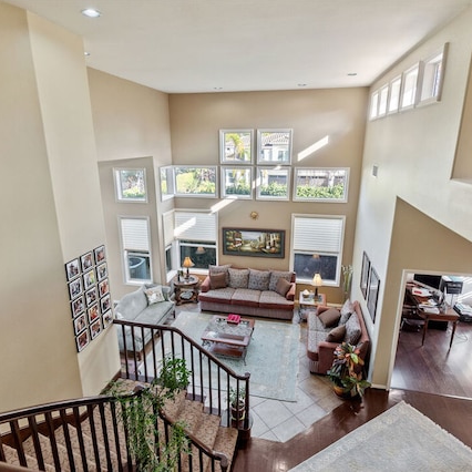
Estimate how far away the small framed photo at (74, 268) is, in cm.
354.8
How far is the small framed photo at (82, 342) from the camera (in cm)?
370.1
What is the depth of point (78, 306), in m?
3.629
